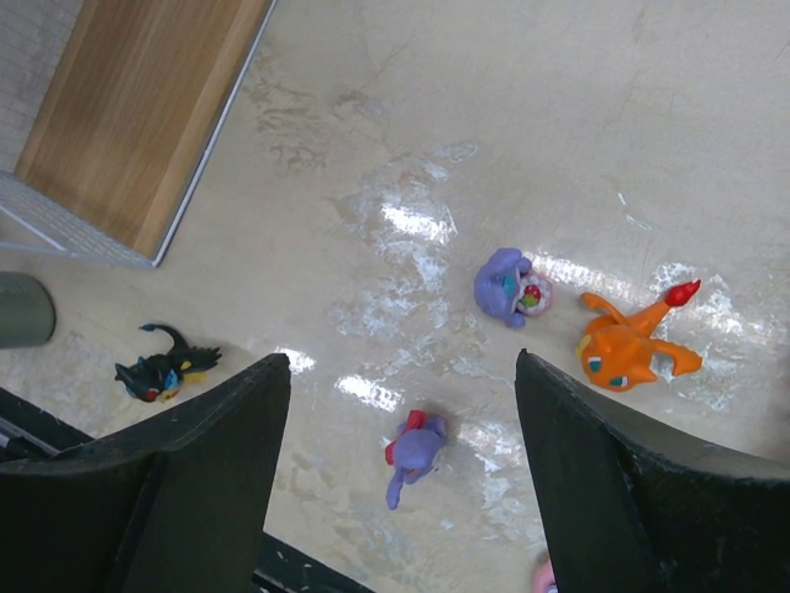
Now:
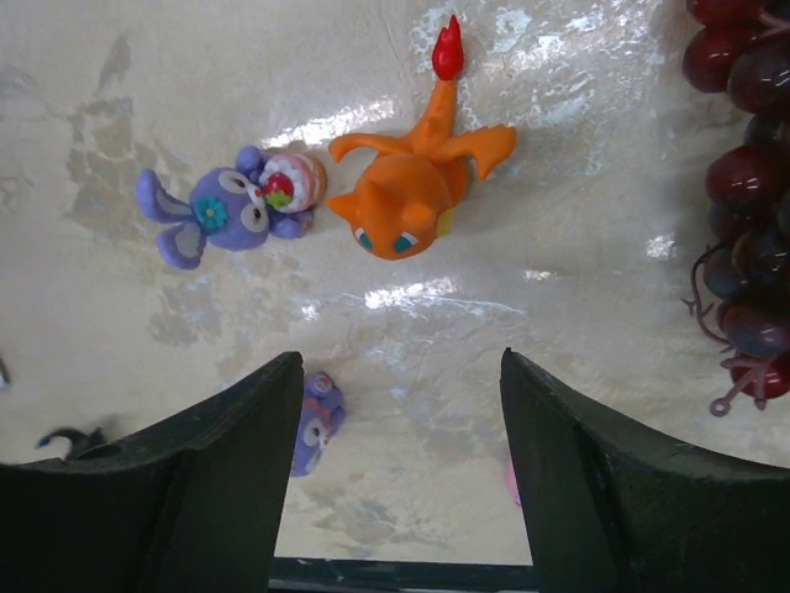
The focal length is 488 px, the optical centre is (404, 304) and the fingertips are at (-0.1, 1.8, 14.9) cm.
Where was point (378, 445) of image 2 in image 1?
[443, 495]
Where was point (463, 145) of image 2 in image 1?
[671, 350]
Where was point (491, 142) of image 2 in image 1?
[689, 359]
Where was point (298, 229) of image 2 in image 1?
[521, 324]
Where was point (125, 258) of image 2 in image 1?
[352, 253]
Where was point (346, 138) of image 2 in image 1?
[598, 298]
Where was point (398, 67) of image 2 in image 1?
[639, 277]
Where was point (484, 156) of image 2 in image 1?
[682, 364]
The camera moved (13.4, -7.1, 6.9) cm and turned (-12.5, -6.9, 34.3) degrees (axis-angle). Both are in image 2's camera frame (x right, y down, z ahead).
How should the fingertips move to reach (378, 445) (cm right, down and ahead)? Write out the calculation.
Match in image 1: (443, 495)
Lens distortion: small
Corrected for the turn = (443, 495) rotated by (12.5, 6.9, -34.3) degrees = (565, 320)
Disparity in x = 565 − 378 = 187 px
Pixels from centre = 565 − 404 = 161 px
Depth = (focal length × move right − pixels from centre × move ahead) ÷ disparity = (488 × 13.4 − 161 × 6.9) ÷ 187 = (6539.2 − 1110.9) ÷ 187 = 5428.3 ÷ 187 = 29.0 cm
Right of the camera = (x − centre x) × depth ÷ focal length = (378 − 404) × 29.0 ÷ 488 = -1.5 cm
Down from the camera = (y − centre y) × depth ÷ focal length = (445 − 304) × 29.0 ÷ 488 = 8.4 cm
Offset = (right, down, depth) − fingertips = (-1.5, 8.4, 29.0) − (-0.1, 1.8, 14.9) = (-1.4, 6.6, 14.1) cm
Between the fingers? no
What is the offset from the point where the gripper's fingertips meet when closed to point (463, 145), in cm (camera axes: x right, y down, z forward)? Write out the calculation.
Match in image 1: (671, 350)
Lens distortion: small
Corrected for the turn = (671, 350) rotated by (12.5, 6.9, -34.3) degrees = (706, 52)
Disparity in x = 706 − 463 = 243 px
Pixels from centre = 706 − 404 = 302 px
Depth = (focal length × move right − pixels from centre × move ahead) ÷ disparity = (488 × 13.4 − 302 × 6.9) ÷ 243 = (6539.2 − 2083.8) ÷ 243 = 4455.4 ÷ 243 = 18.3 cm
Right of the camera = (x − centre x) × depth ÷ focal length = (463 − 404) × 18.3 ÷ 488 = 2.2 cm
Down from the camera = (y − centre y) × depth ÷ focal length = (145 − 304) × 18.3 ÷ 488 = -6.0 cm
Offset = (right, down, depth) − fingertips = (2.2, -6.0, 18.3) − (-0.1, 1.8, 14.9) = (2.3, -7.8, 3.4) cm
Between the fingers? no
